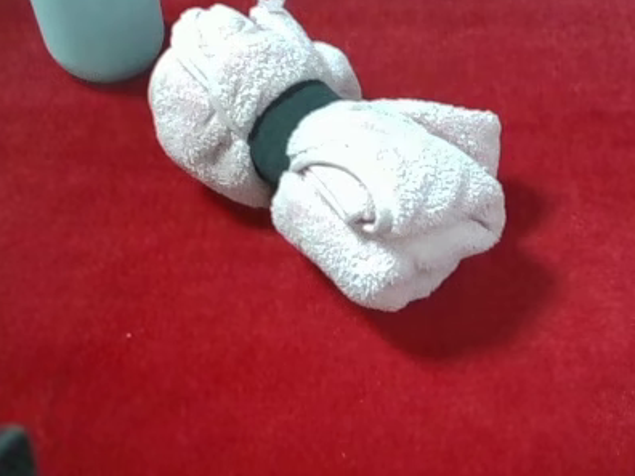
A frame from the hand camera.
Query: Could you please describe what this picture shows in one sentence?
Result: A white towel bundled with a dark band around its middle lies on a red surface, with part of a smooth pale blue-green object at the top left and a blurry dark shape at the bottom left corner.
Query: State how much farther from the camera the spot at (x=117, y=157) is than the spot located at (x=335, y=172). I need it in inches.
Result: 4.5
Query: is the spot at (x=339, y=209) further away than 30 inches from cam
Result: no
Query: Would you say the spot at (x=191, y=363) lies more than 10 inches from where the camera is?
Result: yes
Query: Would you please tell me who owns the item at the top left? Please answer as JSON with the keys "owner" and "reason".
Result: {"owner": null, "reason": "I can't tell who owns it from the photo"}
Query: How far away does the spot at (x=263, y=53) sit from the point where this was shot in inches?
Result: 18.0
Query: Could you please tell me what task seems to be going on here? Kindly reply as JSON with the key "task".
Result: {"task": "Possibly handling or picking up a bundled white towel, though no action is clearly under way in this view"}
